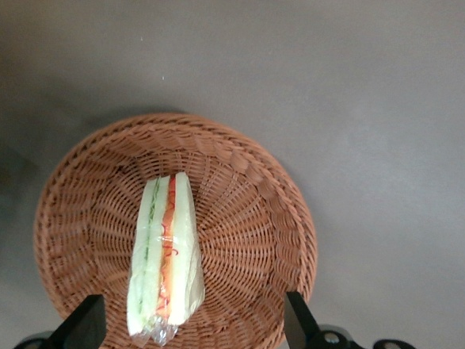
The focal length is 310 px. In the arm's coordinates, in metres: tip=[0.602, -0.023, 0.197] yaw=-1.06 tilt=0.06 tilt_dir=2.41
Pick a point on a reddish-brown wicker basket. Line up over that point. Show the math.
Reddish-brown wicker basket: at (251, 197)
Going straight down, the gripper lands at: (234, 211)
Offset right in the image: about 0.019 m
Offset up in the image: about 0.015 m
Image right, in the arm's axes = (cos(yaw), sin(yaw)) = (cos(-1.06), sin(-1.06)) = (0.489, -0.872)
Image up, in the arm's axes = (-sin(yaw), cos(yaw)) = (0.872, 0.489)
Move = offset right * image right + offset up * image up = 0.019 * (0.489, -0.872) + 0.015 * (0.872, 0.489) = (0.022, -0.009) m
New position = tip + move = (0.602, -0.023) + (0.022, -0.009) = (0.624, -0.032) m
Length of the move = sqrt(0.022^2 + (-0.009)^2) = 0.024 m
Lined up before the move (within 0.02 m)? 0.024 >= 0.02, so no
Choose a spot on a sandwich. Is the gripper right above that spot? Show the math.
Sandwich: at (166, 253)
Going straight down, the gripper lands at: (234, 211)
Offset right in the image: about -0.055 m
Offset up in the image: about -0.018 m
Image right, in the arm's axes = (cos(yaw), sin(yaw)) = (cos(-1.06), sin(-1.06)) = (0.489, -0.872)
Image up, in the arm's axes = (-sin(yaw), cos(yaw)) = (0.872, 0.489)
Move = offset right * image right + offset up * image up = -0.055 * (0.489, -0.872) + (-0.018) * (0.872, 0.489) = (-0.043, 0.039) m
New position = tip + move = (0.602, -0.023) + (-0.043, 0.039) = (0.559, 0.016) m
Length of the move = sqrt((-0.043)^2 + 0.039^2) = 0.058 m
Lined up (within 0.02 m)? 0.058 >= 0.02, so no
